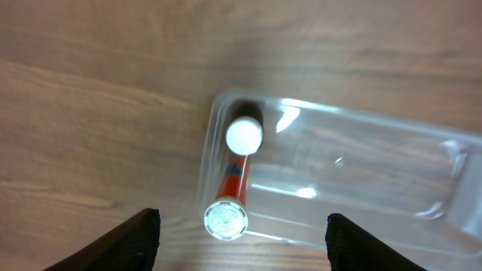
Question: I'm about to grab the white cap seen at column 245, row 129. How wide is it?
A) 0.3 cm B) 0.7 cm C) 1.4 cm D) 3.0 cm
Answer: D

